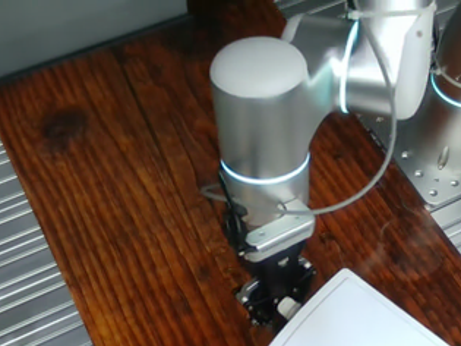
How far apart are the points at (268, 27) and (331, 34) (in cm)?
10.6
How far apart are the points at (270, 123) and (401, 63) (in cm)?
16.0
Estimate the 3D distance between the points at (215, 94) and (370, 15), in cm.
18.3
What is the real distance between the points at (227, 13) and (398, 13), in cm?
17.7
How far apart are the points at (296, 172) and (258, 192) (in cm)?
4.8
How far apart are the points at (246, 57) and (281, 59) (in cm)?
3.2
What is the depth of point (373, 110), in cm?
75.5
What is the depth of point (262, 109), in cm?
65.4
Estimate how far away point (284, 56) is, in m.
0.62
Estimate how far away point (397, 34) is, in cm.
70.1
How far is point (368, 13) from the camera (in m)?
0.70
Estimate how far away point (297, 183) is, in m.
0.75
